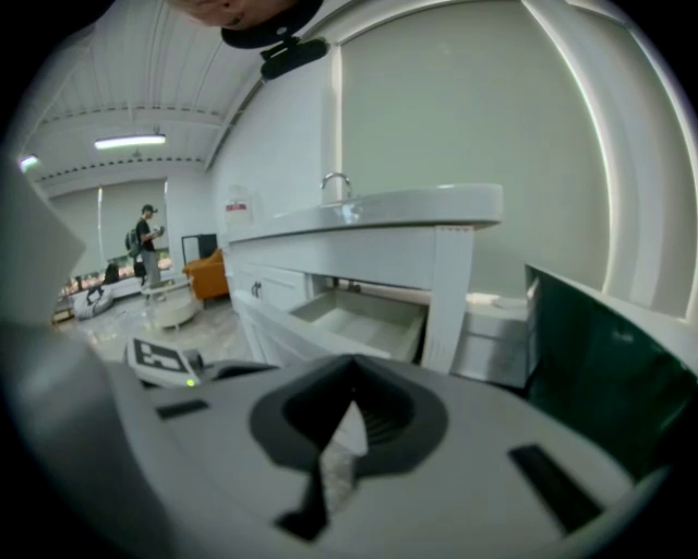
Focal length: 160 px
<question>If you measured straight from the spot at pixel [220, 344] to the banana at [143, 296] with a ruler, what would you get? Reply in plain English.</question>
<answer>I don't see any banana in this image.</answer>
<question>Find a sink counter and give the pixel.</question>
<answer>[370, 207]</answer>
